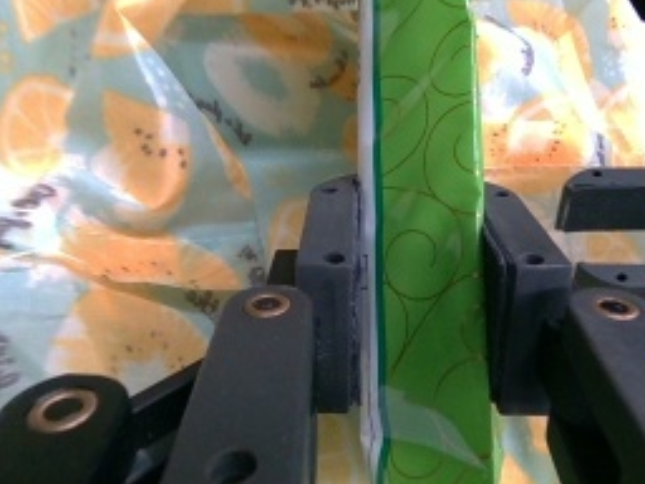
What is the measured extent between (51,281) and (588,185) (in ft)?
0.48

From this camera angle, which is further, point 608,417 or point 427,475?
point 427,475

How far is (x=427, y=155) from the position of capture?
9.1 cm

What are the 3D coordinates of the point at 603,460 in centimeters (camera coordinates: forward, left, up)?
(6.7, -3.6, -2.8)

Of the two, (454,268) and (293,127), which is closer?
(454,268)

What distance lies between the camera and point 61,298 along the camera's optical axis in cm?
9.7

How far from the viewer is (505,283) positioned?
0.260 feet

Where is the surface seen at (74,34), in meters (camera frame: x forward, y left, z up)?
(0.130, 0.057, 0.048)

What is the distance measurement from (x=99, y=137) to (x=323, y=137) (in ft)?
0.24

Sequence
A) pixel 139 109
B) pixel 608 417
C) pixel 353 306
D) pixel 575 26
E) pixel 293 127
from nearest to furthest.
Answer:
pixel 608 417 < pixel 353 306 < pixel 139 109 < pixel 293 127 < pixel 575 26

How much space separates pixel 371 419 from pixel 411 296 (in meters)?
0.02

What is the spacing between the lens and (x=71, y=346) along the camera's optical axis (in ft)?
0.31

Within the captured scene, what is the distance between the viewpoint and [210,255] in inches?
5.23

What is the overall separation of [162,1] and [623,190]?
0.462 ft

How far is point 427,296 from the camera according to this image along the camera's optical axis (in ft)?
0.29

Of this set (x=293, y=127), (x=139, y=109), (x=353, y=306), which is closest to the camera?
(x=353, y=306)

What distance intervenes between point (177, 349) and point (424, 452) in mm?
56

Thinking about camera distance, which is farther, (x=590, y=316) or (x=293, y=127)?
(x=293, y=127)

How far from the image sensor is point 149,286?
0.12 meters

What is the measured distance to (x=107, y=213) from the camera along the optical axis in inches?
4.66

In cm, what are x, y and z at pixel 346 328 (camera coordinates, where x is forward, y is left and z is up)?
(8.4, -0.4, -1.3)

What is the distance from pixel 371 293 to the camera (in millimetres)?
93
